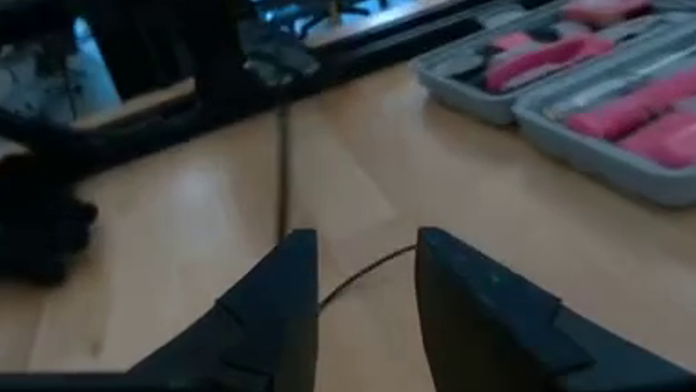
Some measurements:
From where this photo was taken, how far away is the spot at [175, 206]? Roughly is fine.
Answer:
Looks like 0.42 m.
From where this photo was taken, how far away is the spot at [174, 108]? Roughly is fine.
Answer:
Looks like 0.55 m.
From where this photo was taken, how far away is the spot at [669, 268]? Roughly is fine.
Answer:
Looks like 0.26 m.
From where this photo was taken, how far away is the spot at [314, 268]? Roughly is fine.
Answer:
Looks like 0.09 m.
From where this photo was taken, how far away is the spot at [133, 270]? Roughly is fine.
Answer:
Looks like 0.36 m.
From where this photo was taken, how far away is the spot at [392, 378]? Roughly is fine.
Answer:
Looks like 0.25 m.
Would you say the spot at [600, 296] lies more than 0.2 m from where the camera is?
Answer:
Yes.
